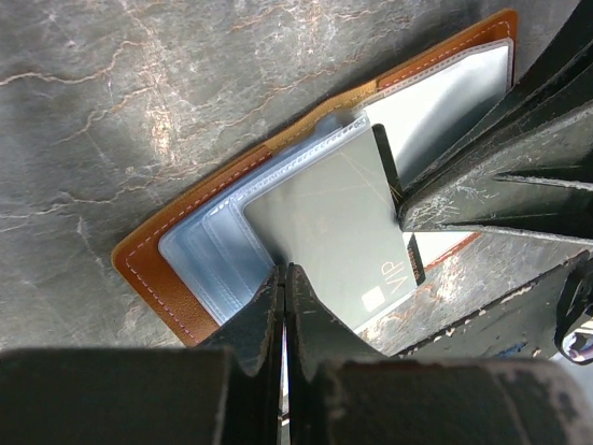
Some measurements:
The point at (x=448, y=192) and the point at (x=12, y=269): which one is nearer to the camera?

the point at (x=12, y=269)

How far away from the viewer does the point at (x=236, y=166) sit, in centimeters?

~13.0 centimeters

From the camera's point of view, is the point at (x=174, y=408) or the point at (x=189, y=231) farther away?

the point at (x=189, y=231)

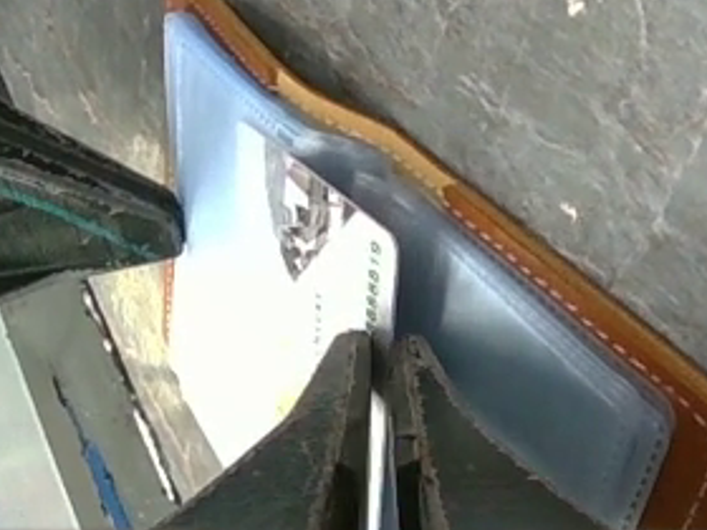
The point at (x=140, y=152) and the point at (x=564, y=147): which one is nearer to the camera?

the point at (x=564, y=147)

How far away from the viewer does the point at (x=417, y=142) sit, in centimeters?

~15.3 centimeters

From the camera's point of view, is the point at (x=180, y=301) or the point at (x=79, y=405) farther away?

the point at (x=79, y=405)

